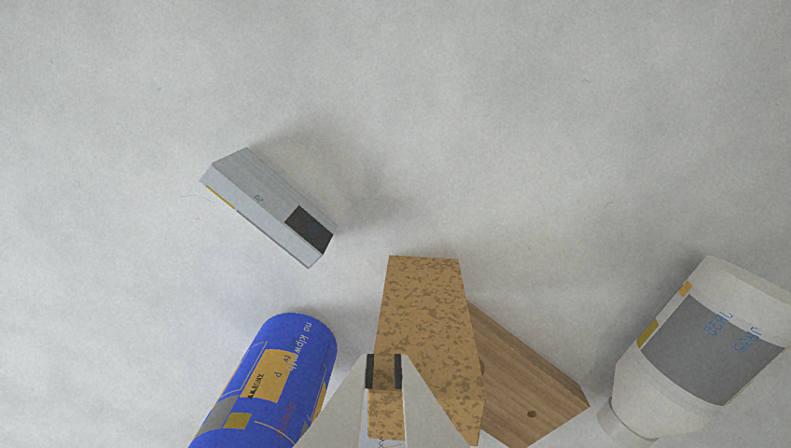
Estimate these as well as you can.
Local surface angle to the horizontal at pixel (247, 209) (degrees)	0
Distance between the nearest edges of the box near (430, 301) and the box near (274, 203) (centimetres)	3.4
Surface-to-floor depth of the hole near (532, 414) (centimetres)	0.3
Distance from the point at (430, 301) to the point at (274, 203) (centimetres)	8.9
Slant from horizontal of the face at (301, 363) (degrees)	90
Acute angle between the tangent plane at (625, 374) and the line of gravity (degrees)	1
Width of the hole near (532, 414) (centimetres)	0.6
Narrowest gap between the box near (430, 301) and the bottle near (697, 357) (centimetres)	10.5
